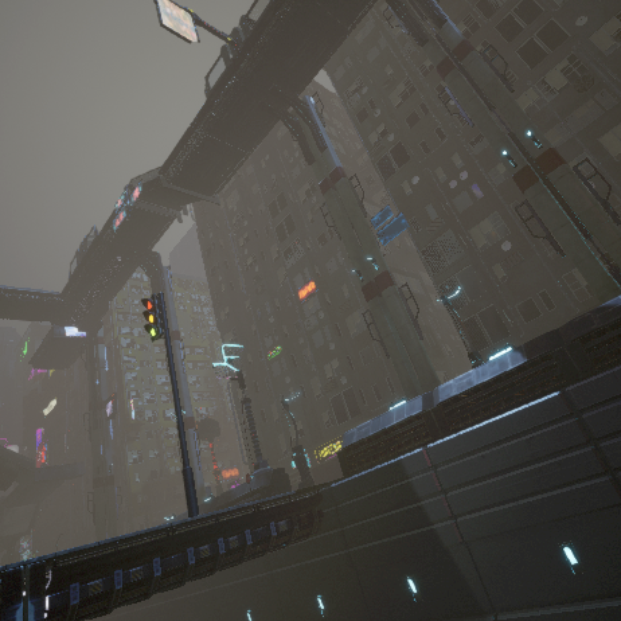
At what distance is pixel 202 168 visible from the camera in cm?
3540

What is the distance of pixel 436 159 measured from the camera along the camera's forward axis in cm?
3206

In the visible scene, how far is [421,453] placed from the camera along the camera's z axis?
1849 cm

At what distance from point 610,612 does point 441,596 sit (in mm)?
5988

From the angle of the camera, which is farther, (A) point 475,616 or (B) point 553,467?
(A) point 475,616

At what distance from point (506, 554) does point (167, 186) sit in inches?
1318

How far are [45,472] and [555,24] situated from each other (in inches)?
2808

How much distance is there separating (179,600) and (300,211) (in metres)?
32.3

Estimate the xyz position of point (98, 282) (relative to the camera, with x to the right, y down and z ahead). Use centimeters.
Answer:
(-2402, -329, 4874)

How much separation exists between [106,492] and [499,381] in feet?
159

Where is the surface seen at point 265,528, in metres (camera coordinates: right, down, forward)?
(-1.98, 9.45, 19.42)

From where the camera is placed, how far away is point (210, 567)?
17.6 m

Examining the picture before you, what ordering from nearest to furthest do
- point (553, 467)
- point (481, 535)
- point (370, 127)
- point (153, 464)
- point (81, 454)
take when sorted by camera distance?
point (553, 467)
point (481, 535)
point (370, 127)
point (153, 464)
point (81, 454)

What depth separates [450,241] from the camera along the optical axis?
95.7ft

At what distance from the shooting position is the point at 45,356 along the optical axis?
60969 millimetres

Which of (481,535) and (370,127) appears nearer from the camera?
(481,535)

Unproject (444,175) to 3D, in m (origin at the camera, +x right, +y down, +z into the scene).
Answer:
(9.93, -10.15, 31.40)

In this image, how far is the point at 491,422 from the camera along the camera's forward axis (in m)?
16.6

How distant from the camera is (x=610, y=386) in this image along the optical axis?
1398cm

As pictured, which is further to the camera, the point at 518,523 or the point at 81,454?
the point at 81,454

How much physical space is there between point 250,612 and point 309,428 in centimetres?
1413

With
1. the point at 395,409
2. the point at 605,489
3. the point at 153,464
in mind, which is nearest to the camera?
the point at 605,489

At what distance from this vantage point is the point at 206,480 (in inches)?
2858
